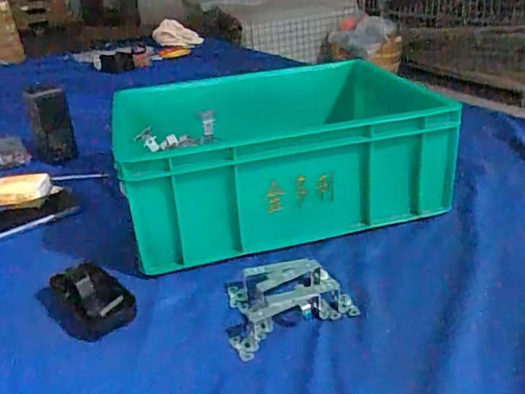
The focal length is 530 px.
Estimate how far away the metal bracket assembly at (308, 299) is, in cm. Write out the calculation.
Opposite edges: (229, 342), (347, 294)
Actual size ≈ 12.6 cm
Size in the image = √((347 - 229)² + (342 - 294)²) = 127 px
Depth = focal length · actual size / size in the image = 530 · 12.6 / 127 = 52.6 cm
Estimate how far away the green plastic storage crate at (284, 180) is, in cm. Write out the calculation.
Opposite edges: (116, 178), (460, 132)
Actual size ≈ 48.5 cm
Size in the image = √((460 - 116)² + (178 - 132)²) = 347 px
Depth = focal length · actual size / size in the image = 530 · 48.5 / 347 = 74.1 cm
